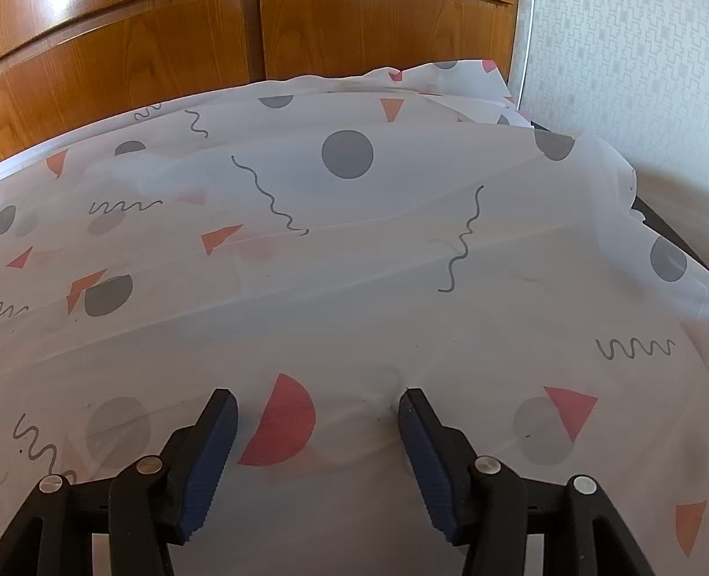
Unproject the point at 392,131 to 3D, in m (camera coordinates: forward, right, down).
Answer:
(0.199, 0.024, -0.095)

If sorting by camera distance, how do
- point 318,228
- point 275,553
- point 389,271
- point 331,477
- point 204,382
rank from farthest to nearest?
1. point 318,228
2. point 389,271
3. point 204,382
4. point 331,477
5. point 275,553

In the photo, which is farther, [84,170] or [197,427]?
[84,170]

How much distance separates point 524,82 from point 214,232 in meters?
0.524

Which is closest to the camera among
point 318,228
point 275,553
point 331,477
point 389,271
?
point 275,553

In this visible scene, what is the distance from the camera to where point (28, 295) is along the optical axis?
148 millimetres

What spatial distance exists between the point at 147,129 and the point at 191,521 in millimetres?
298

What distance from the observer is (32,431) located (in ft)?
0.307

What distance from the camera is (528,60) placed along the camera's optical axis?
1.374 ft

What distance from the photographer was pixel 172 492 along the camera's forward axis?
0.201ft

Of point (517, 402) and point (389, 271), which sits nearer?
point (517, 402)

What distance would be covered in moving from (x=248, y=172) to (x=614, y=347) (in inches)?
9.28

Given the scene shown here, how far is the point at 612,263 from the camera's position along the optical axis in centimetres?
18.4

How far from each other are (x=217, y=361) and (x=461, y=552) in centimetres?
11.4

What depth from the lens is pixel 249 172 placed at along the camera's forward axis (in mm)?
212

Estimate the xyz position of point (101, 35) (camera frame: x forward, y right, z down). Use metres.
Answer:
(0.236, -0.265, -0.286)

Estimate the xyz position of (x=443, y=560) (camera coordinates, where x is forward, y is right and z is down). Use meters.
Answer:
(0.082, 0.030, 0.082)

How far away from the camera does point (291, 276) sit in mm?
164

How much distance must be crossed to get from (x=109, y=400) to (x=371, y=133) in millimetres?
197

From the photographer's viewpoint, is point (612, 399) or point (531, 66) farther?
point (531, 66)

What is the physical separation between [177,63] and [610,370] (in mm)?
464

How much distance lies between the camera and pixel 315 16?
321 millimetres

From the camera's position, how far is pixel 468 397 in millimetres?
125
